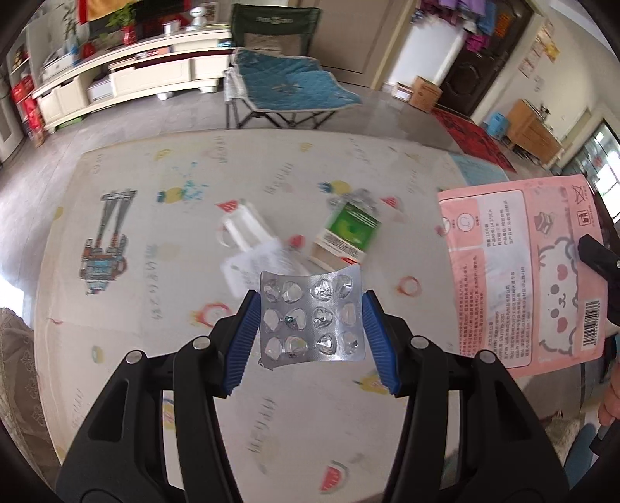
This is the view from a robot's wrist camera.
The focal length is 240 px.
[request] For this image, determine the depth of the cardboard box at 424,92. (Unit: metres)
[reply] About 1.48 metres.
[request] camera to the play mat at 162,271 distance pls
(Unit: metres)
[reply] About 0.25 metres.
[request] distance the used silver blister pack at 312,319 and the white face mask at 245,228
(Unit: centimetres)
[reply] Roughly 21 centimetres.
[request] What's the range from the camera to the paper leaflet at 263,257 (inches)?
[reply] Roughly 11 inches.
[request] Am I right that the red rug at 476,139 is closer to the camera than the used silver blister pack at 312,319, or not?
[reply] no
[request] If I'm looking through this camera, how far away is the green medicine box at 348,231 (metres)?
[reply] I'd say 0.31 metres.
